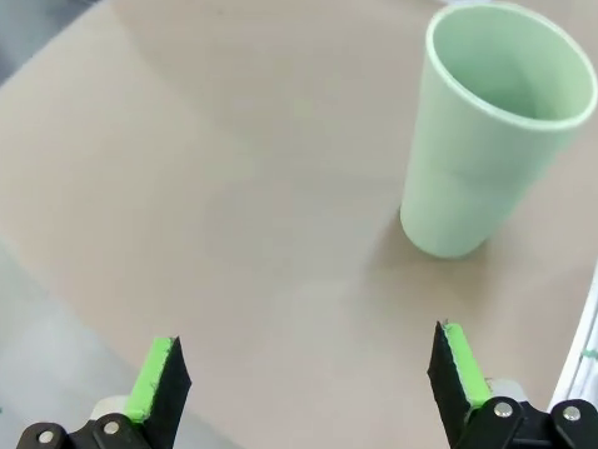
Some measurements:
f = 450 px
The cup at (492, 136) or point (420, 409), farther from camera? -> point (420, 409)
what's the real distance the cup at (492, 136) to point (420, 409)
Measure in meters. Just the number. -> 0.178
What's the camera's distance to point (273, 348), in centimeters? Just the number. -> 29.1
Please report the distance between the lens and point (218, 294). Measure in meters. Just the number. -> 0.310
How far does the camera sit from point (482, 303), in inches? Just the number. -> 11.7
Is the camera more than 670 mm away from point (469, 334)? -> nope
